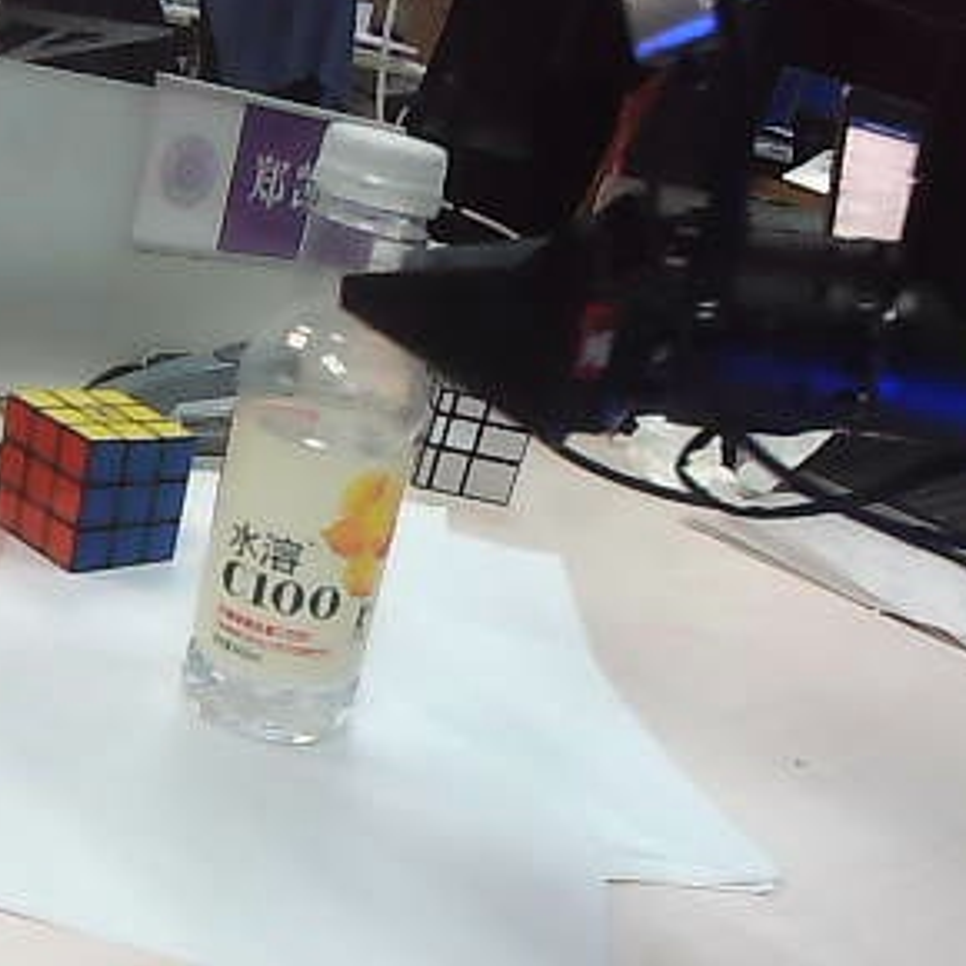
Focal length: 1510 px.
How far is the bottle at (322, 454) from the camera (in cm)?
49.3
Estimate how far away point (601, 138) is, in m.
1.184
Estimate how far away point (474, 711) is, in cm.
59.7
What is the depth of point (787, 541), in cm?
91.6
